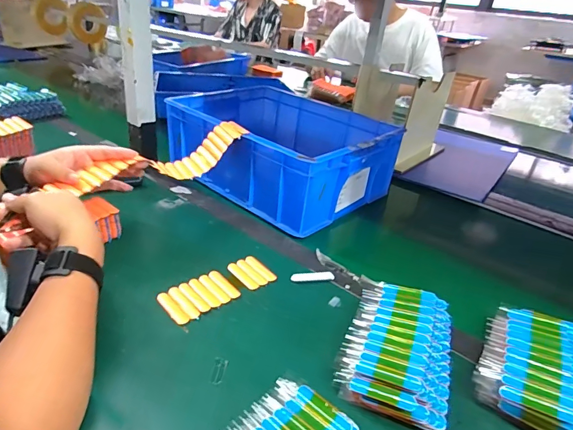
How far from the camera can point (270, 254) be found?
61.9 cm

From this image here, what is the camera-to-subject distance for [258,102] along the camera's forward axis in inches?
39.48

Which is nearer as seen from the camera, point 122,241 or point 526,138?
point 122,241

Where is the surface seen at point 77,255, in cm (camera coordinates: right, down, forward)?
(-22.3, 4.3, 41.8)

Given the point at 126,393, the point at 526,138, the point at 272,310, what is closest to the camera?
the point at 126,393

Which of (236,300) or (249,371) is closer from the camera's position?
(249,371)

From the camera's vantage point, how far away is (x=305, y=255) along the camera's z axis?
62.8 centimetres

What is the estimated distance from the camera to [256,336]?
0.47 m

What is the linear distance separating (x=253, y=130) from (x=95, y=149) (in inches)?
19.56

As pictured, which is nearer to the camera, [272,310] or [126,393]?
[126,393]

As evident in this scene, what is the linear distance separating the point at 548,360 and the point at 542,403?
6.6cm

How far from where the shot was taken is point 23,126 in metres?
0.79

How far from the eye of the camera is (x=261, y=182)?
69.6cm

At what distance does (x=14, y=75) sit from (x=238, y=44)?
4.899 feet

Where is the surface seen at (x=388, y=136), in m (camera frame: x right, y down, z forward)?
(0.192, -0.149, 0.772)

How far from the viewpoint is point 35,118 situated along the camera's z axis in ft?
3.39

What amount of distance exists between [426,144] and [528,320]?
0.71 m

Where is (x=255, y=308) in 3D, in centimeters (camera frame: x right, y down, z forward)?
(-3.9, 12.0, 51.4)

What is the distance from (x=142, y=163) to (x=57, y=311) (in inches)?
11.35

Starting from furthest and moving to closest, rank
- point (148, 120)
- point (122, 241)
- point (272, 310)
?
1. point (148, 120)
2. point (122, 241)
3. point (272, 310)

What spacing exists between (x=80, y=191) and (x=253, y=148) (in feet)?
0.91

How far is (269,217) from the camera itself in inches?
27.84

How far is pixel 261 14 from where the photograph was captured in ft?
8.41
